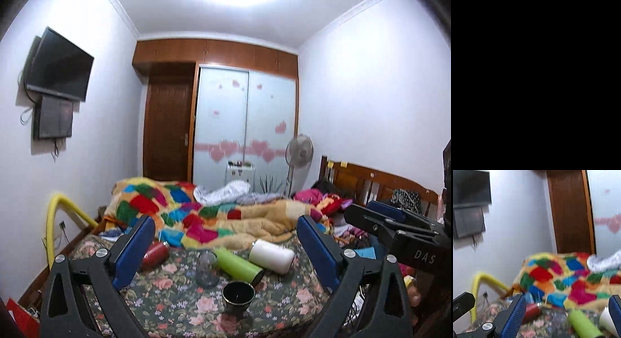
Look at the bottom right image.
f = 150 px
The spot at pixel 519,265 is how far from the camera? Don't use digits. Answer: two hundred twenty-six centimetres
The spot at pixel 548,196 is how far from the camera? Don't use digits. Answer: three hundred six centimetres
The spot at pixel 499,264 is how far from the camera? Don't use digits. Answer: one hundred eighty-seven centimetres
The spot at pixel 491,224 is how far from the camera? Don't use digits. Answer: one hundred seventy-eight centimetres
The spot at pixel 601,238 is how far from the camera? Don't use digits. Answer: two hundred eighteen centimetres
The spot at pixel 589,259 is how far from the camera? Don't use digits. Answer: one hundred twenty-five centimetres
